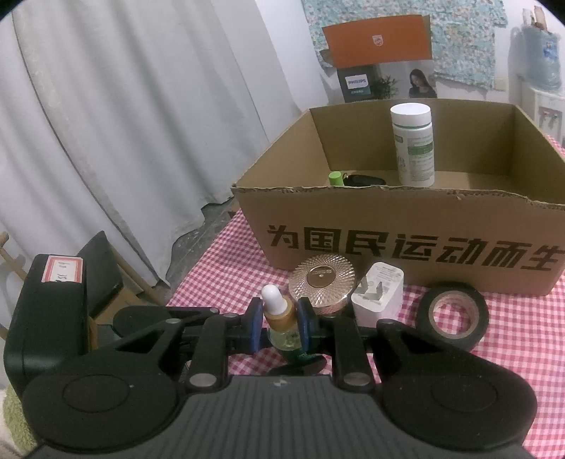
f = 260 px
**Work out which of the black tape roll at pixel (453, 318) and the spot at (127, 137) is closer to the camera. Tell me briefly.**
The black tape roll at pixel (453, 318) is closer to the camera.

**From the camera, how far is the white bottle at pixel (413, 145) in mm? Tell me briefly.**
Close to 274 mm.

**Checking: how far is the spot at (373, 65) from my camera right now in mm? Tell me briefly.**
I'd estimate 878 mm.

**What's the as-the-crow-flies distance from the black tape roll at pixel (453, 318) to the open cardboard box at pixel (406, 247) in mm? Tell me briefly.**
roughly 78 mm

**Please estimate how far the gold-lidded jar at pixel (321, 282) lies from the gold collar at pixel (280, 313). In mm, please. Tell me briefly.**
~90 mm

**Tell me the distance from the viewpoint to the white rubber bulb at pixel (271, 295). In mm, please. Tell me briefly.**
It's roughly 124 mm from the lens.

**I'd like to know the distance between the spot at (217, 74) and the white rubber bulb at pixel (271, 295). In mm, please. Tell me briefly.**
My estimate is 1336 mm.

**closer to camera: the spot at (430, 80) or the open cardboard box at pixel (406, 247)? Tell me briefly.**
the open cardboard box at pixel (406, 247)

